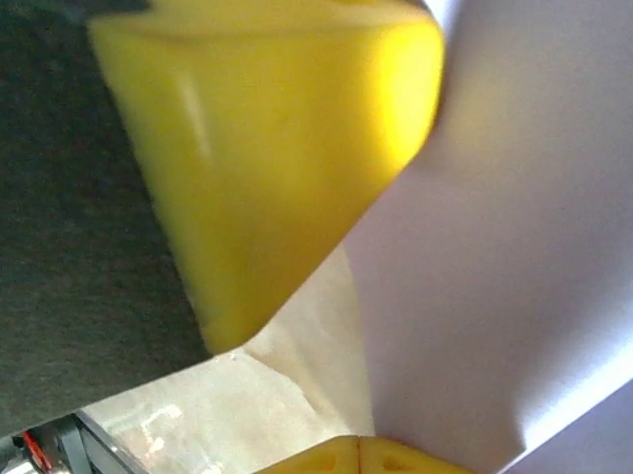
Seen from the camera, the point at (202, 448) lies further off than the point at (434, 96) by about 93 millimetres.
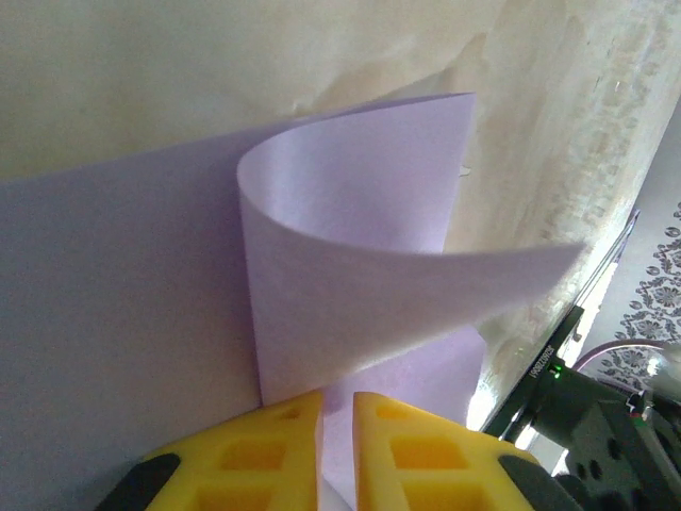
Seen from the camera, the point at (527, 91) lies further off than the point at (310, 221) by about 50 millimetres.
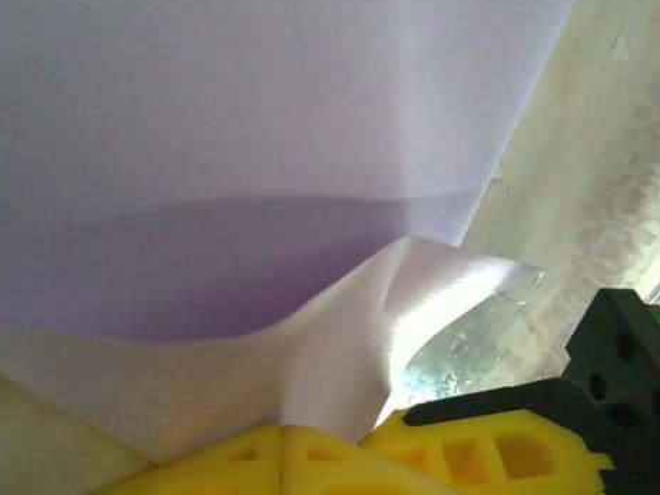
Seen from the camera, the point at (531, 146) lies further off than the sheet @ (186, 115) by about 71 millimetres.
